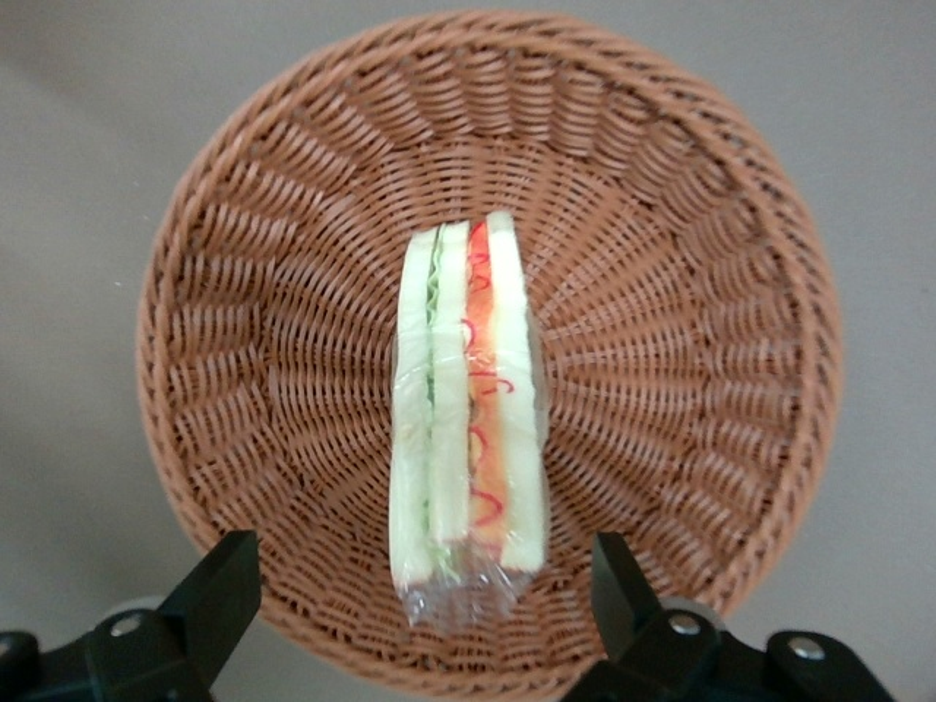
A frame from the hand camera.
Q: how much to nudge the hand left or right for the basket at column 673, row 277
Use cm. Tell me briefly.
A: 10.5 centimetres to the right, roughly.
Q: The sandwich at column 468, row 408: how far in front of the fingers, along the direction the hand points? Use cm. Tell me briefly.
A: That'd be 3.0 centimetres.
Q: I need the approach-axis distance from the fingertips to the basket at column 673, row 277. Use cm. Tell me briefly.
A: 11.0 centimetres more.
Q: In the gripper frame, what is the left/right and up/down move toward the sandwich at column 468, row 408? Use cm. Tell me briefly.
A: Approximately 1.1 centimetres to the right and 3.1 centimetres up.
Q: you need to point at the basket at column 673, row 277 - up or down in your camera picture? Tell me briefly.
A: Direction: up.
